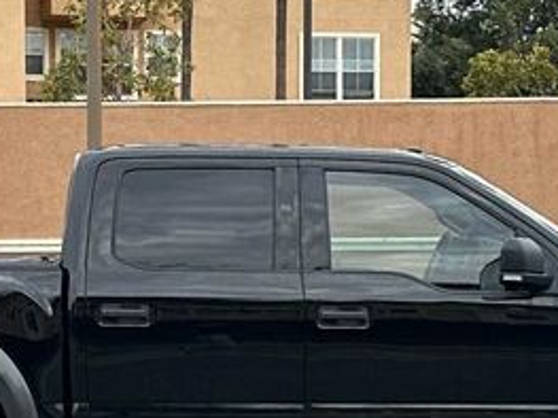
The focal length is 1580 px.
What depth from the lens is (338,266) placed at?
25.5 ft

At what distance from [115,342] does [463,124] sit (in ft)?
41.2

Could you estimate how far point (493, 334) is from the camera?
7630 millimetres

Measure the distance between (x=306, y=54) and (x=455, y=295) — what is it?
1012 inches

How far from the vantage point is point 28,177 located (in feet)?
64.6

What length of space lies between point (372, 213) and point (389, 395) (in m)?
0.93

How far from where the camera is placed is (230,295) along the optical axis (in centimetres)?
767

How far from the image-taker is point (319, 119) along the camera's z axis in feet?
64.5

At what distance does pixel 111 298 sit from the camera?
301 inches

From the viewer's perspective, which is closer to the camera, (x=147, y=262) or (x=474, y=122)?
(x=147, y=262)

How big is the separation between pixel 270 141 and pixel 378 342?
12.0m

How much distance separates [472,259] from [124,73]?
22.1 m

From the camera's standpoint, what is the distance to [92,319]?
25.0ft

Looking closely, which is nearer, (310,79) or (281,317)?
(281,317)

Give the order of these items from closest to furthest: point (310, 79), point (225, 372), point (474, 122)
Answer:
point (225, 372) → point (474, 122) → point (310, 79)

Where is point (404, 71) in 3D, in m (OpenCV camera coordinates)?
(3.00, -3.30, 38.52)

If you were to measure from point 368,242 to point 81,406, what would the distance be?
162cm

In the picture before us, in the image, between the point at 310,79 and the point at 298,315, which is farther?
the point at 310,79

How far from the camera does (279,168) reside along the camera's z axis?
801 centimetres

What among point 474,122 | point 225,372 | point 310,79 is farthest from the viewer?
point 310,79

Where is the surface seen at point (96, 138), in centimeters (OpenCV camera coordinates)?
(-162, -62, 1412)

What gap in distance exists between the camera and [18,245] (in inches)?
772

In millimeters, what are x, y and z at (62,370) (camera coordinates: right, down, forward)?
(-1050, 781, 7637)
